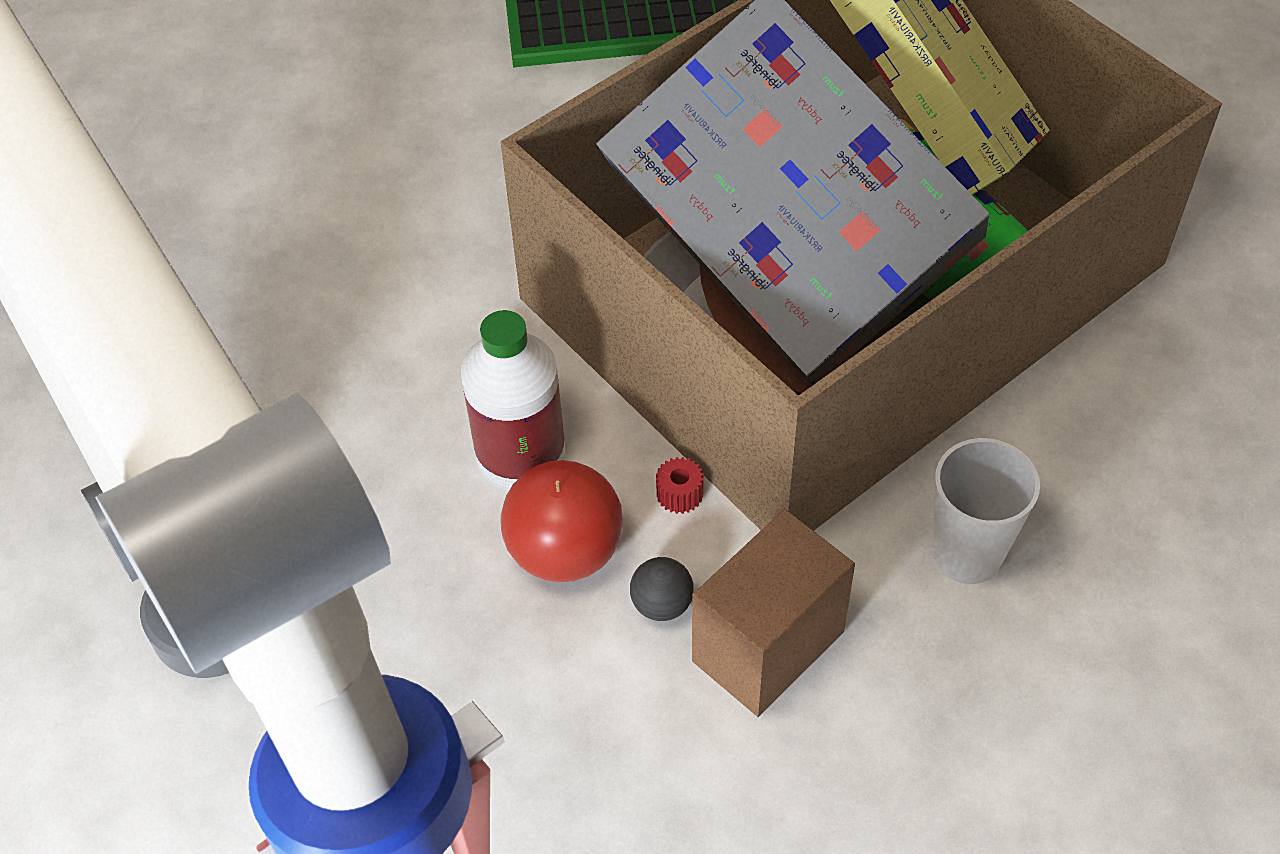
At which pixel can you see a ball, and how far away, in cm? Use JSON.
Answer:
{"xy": [661, 589], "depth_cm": 110.4}

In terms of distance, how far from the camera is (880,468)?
1.18 m

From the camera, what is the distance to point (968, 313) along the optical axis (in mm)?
1107

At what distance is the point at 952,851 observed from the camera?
1039 millimetres

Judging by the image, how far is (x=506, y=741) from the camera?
1.09 metres

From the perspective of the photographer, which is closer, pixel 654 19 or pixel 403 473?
pixel 403 473

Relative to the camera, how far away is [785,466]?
1085 millimetres

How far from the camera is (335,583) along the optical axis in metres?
0.53

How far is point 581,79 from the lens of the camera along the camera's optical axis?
4.718ft

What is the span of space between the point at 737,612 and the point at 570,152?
1.226 ft

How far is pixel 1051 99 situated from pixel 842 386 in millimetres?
385

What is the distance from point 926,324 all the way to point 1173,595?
10.27 inches

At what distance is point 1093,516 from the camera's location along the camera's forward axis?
1.18 m

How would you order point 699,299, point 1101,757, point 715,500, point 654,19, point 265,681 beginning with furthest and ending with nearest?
point 654,19, point 699,299, point 715,500, point 1101,757, point 265,681

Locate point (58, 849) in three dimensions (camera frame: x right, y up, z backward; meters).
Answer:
(-0.363, -0.264, -1.052)

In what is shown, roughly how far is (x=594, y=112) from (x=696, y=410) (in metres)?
0.23

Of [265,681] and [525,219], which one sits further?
[525,219]

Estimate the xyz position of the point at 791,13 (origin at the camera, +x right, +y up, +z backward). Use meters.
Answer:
(0.101, 0.277, -1.128)
